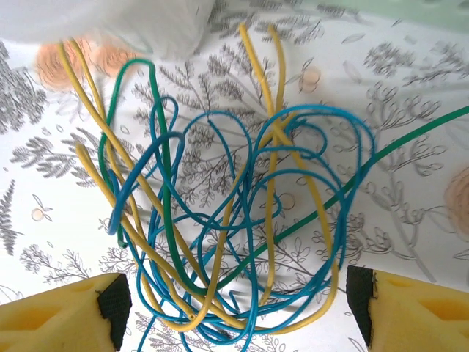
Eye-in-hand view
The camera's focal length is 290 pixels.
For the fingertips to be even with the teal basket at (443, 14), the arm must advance 8.6 centimetres.
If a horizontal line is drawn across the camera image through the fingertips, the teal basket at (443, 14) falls above it.
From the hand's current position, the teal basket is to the right.
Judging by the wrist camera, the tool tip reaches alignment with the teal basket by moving up.
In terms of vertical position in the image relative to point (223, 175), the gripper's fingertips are further down.
